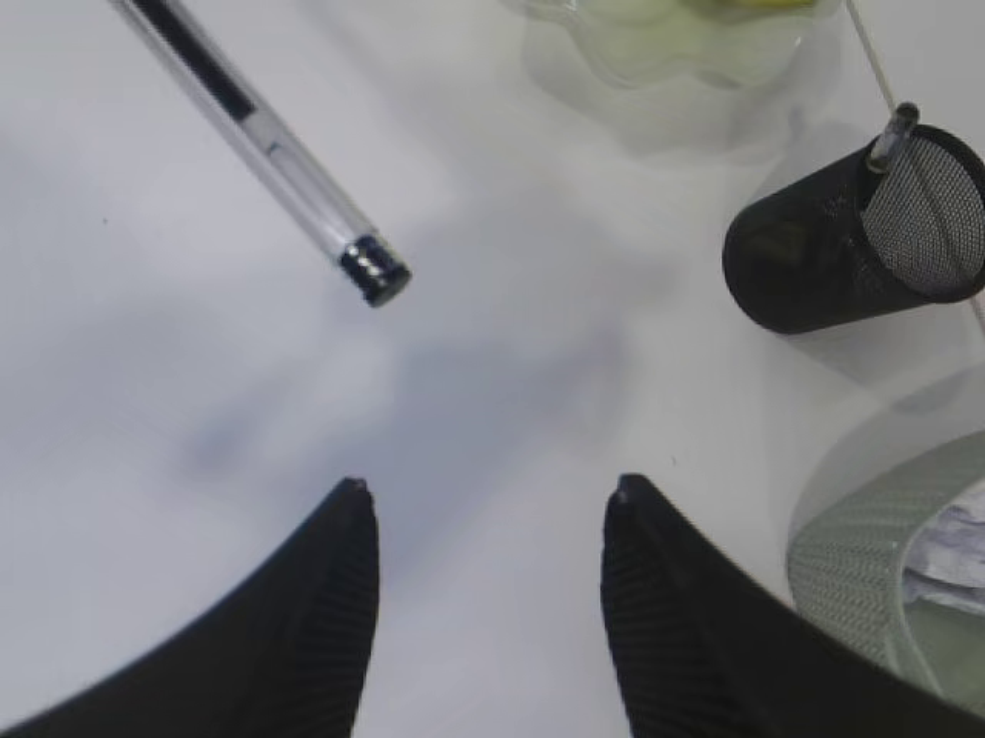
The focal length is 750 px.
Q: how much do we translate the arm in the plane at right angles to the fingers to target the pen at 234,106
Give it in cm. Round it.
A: Left by 4 cm, up by 6 cm.
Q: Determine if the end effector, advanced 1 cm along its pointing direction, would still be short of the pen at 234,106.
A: Yes.
